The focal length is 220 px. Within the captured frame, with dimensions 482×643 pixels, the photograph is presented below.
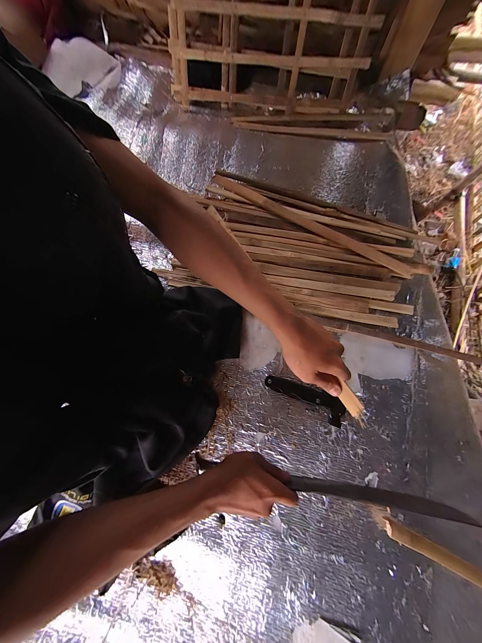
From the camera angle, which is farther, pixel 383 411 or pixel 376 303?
pixel 376 303

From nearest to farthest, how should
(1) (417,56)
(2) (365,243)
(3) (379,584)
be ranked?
(3) (379,584) → (2) (365,243) → (1) (417,56)

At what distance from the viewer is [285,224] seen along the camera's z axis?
53.2 cm

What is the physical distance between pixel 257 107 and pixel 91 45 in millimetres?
633

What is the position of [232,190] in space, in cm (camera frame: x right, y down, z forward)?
(-2.2, -34.5, 56.7)

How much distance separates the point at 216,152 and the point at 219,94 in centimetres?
23.1

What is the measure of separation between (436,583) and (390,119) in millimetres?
1171

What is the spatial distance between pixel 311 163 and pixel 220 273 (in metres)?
0.51

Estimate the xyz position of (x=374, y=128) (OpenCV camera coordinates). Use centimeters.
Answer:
(41.1, -59.4, 66.6)

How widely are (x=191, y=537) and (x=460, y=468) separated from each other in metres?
0.54

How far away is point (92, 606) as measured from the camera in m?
0.38

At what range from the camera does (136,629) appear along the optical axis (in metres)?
0.37

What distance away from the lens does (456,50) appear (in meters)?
1.41

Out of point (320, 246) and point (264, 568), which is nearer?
point (264, 568)

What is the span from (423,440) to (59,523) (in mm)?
593

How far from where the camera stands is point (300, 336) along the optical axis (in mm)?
305

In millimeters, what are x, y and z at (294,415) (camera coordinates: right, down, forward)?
(108, 188, 432)

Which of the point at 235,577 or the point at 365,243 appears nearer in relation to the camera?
the point at 235,577

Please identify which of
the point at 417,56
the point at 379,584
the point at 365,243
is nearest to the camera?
the point at 379,584

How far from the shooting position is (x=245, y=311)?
0.49 m

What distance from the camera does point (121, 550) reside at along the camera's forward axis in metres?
0.24

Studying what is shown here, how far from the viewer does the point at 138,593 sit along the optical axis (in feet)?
1.25

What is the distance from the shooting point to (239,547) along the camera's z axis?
38.0cm
